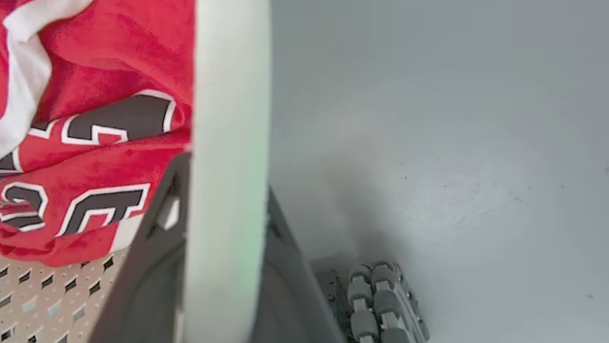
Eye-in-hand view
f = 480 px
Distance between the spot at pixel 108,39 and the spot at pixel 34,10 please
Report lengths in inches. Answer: 1.3 inches
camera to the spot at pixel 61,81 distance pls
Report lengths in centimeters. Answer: 20.0 centimeters
